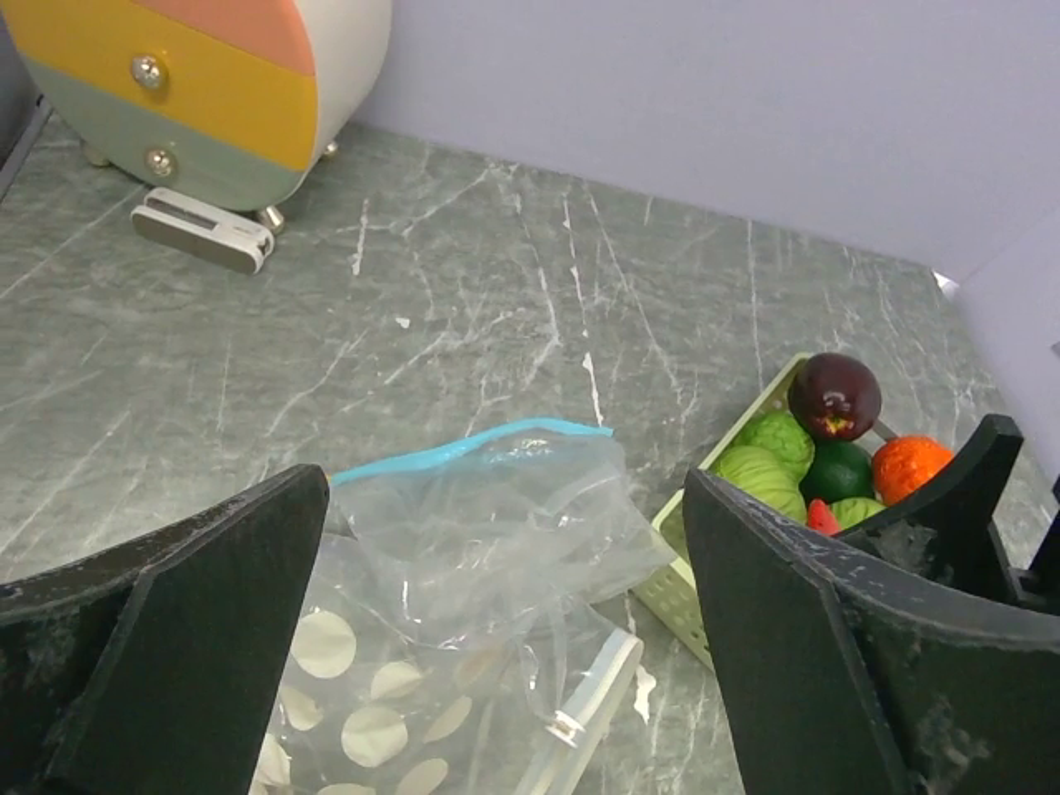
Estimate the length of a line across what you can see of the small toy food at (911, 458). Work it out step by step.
Physical size: about 6.1 cm
Opposite edges: (875, 483), (937, 442)
Size in pixels = sqrt((937 - 875)^2 + (483 - 442)^2) = 74 px
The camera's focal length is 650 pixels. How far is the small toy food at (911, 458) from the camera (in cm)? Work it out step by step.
Distance = focal length * physical size / size in pixels = 650 * 6.1 / 74 = 53.6 cm
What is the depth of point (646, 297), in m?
0.707
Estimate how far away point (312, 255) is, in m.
0.584
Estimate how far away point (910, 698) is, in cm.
7.0
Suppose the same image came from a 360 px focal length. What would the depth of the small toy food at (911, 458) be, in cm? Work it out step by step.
Distance = focal length * physical size / size in pixels = 360 * 6.1 / 74 = 29.7 cm
